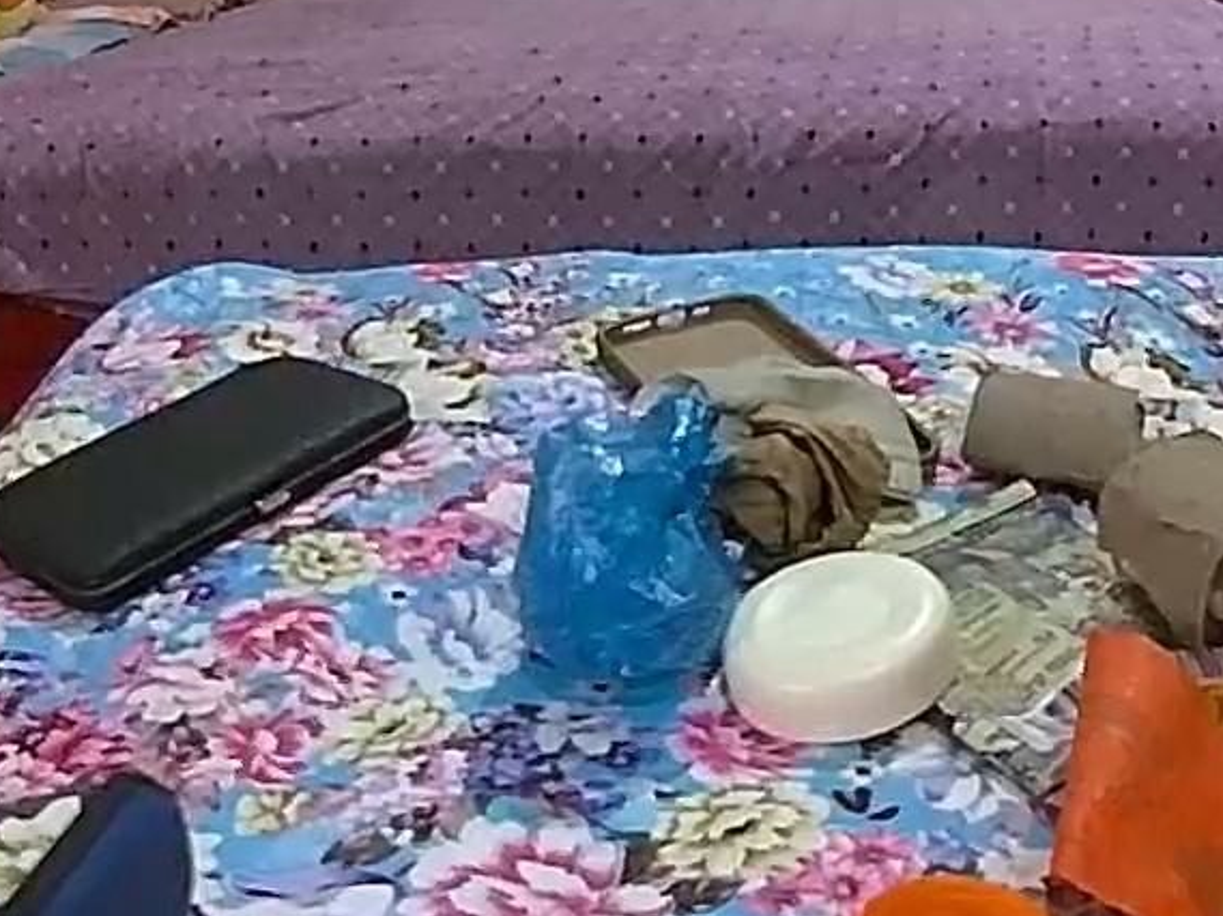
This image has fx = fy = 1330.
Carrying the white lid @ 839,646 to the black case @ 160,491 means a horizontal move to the left in the frame.
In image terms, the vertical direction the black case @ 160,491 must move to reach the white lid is down.
